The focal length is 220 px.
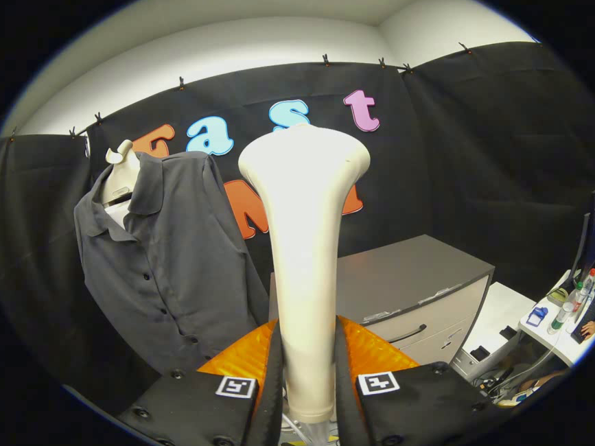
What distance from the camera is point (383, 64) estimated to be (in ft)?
3.396

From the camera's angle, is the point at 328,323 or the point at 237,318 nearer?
the point at 328,323

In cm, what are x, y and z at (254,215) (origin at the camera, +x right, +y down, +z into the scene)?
(-20.5, -4.3, 105.2)

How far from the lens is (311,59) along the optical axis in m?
0.964

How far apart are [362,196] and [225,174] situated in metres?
0.745

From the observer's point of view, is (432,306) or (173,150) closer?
(432,306)

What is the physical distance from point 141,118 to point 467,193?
191.3cm

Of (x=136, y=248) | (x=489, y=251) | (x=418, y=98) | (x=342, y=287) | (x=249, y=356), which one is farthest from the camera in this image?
(x=418, y=98)

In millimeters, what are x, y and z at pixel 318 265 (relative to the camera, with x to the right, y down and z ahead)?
(11, 26, 115)

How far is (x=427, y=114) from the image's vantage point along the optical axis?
3.493 ft

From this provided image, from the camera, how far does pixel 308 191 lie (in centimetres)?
12.1

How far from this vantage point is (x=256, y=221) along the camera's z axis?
1.059m

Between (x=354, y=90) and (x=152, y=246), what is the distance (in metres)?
1.333

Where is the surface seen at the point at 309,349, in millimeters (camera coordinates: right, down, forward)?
(6, 81, 103)

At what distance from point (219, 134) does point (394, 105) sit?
1.077 metres

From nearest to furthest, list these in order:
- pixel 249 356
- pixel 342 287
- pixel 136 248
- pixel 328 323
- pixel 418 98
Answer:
1. pixel 249 356
2. pixel 328 323
3. pixel 136 248
4. pixel 342 287
5. pixel 418 98

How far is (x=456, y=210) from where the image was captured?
1107 millimetres

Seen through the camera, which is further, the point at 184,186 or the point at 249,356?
the point at 184,186

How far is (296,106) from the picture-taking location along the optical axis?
101.3 cm

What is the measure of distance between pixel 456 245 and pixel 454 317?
98.0 centimetres

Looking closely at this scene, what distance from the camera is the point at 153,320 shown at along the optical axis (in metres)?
0.402

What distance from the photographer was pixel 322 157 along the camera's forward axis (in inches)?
5.00

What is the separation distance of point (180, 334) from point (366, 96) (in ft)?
5.041
